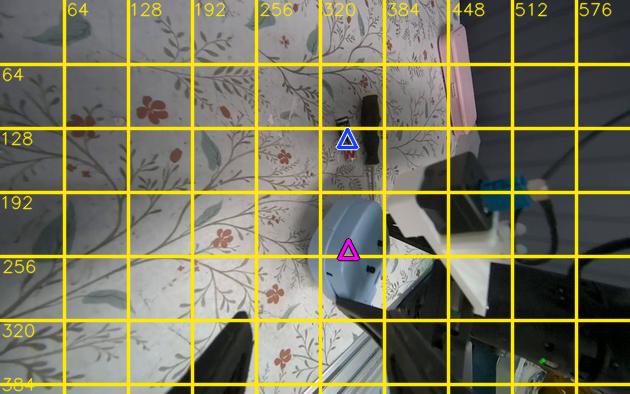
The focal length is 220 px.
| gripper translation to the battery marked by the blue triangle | 38 millimetres right / 30 millimetres up / 190 millimetres forward |
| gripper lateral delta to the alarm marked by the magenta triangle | 28 millimetres right |
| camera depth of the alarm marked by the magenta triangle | 180 millimetres |
